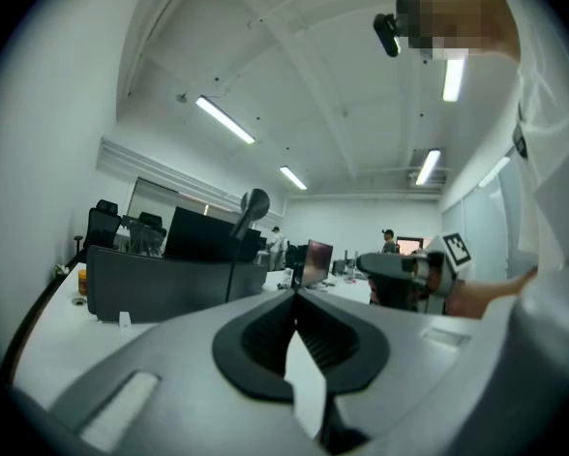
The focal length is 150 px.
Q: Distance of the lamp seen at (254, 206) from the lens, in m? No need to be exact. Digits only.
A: 0.6
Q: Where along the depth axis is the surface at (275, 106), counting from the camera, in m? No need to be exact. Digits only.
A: 2.2
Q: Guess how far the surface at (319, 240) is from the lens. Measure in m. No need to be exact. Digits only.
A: 4.6
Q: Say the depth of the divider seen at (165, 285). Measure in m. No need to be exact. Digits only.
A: 0.5
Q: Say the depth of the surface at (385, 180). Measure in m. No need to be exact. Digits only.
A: 3.8
